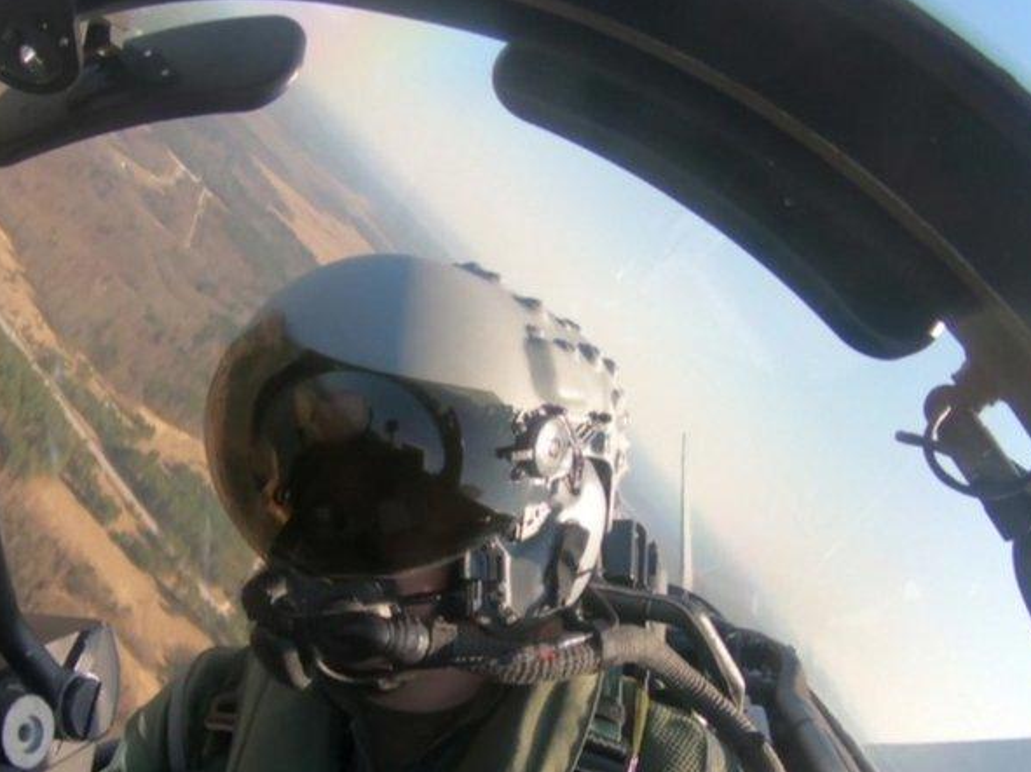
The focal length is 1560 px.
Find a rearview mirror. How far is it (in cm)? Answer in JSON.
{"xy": [149, 82], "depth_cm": 88.8}
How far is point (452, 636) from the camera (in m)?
1.123
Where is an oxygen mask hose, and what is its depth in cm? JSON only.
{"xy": [438, 642], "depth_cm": 111.3}
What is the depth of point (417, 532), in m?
1.135
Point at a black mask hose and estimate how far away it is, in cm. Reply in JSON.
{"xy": [679, 683], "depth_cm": 122.8}
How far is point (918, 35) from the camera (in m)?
0.783
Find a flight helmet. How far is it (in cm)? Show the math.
Pixel: (421, 436)
Edges: (215, 373), (613, 499)
Size in pixels = √((613 - 215)² + (499 - 373)²) = 417 px
True size ≈ 30.9 cm
Distance = focal length · true size / size in pixels = 1560 · 30.9 / 417 = 115.6 cm
